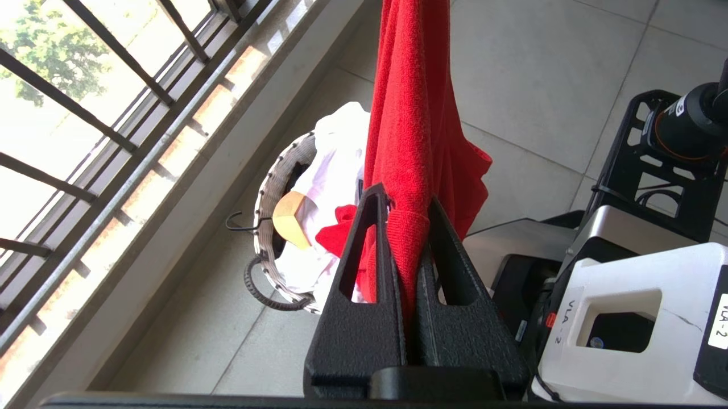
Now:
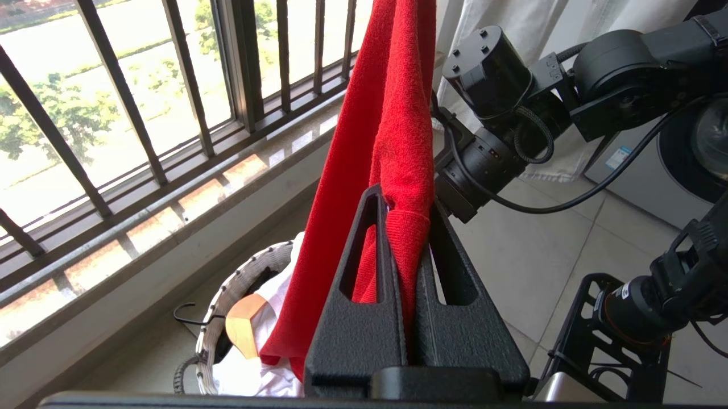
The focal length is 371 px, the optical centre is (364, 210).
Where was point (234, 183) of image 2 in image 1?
[240, 83]
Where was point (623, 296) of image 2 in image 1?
[677, 113]
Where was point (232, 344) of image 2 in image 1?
[285, 239]
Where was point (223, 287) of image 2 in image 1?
[261, 192]
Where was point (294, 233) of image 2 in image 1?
[314, 121]
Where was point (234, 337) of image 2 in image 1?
[285, 234]
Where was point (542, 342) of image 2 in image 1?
[589, 171]
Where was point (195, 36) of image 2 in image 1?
out of view
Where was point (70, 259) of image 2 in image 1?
[120, 197]
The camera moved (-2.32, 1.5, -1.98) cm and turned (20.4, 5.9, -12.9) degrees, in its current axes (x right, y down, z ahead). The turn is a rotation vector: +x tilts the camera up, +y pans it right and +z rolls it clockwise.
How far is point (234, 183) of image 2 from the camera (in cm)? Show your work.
In image 1: (240, 83)
Lens distortion: small
Without the rotation = (240, 83) rotated by (-20.4, -5.9, 12.9) degrees = (222, 189)
Parallax in x = 222 − 234 = -12 px
Pixels from centre = 222 − 364 = -142 px
Depth = (focal length × move right − pixels from centre × move ahead) ÷ parallax = (371 × (-2.32) − (-142) × (-1.98)) ÷ (-12) = (-860.72 − 281.16) ÷ (-12) = -1141.88 ÷ (-12) = 95.2 cm
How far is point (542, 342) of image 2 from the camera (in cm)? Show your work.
In image 1: (589, 171)
Lens distortion: small
Without the rotation = (589, 171) rotated by (-20.4, -5.9, 12.9) degrees = (537, 350)
Parallax in y = 350 − 342 = 8 px, too small to triangulate
Depth by eye ≈ 109.9 cm
